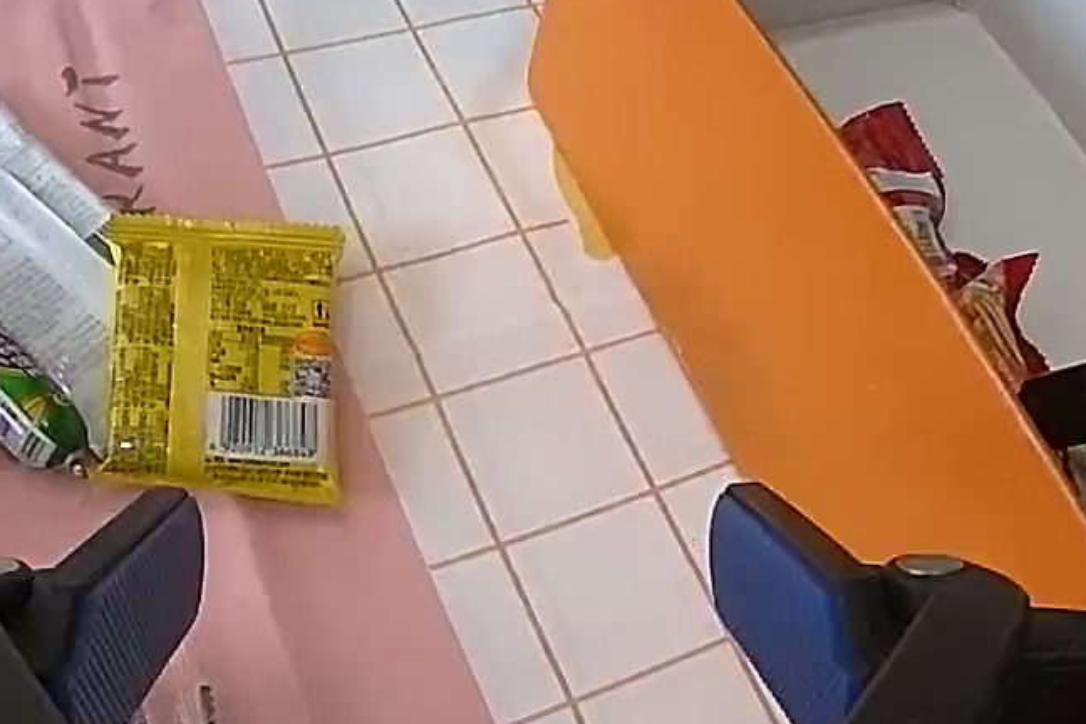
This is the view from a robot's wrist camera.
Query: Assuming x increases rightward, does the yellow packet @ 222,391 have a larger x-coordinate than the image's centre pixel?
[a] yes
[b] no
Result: [b] no
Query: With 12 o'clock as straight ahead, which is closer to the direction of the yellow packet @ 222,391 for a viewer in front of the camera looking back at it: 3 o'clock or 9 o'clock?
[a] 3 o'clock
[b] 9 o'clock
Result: [a] 3 o'clock
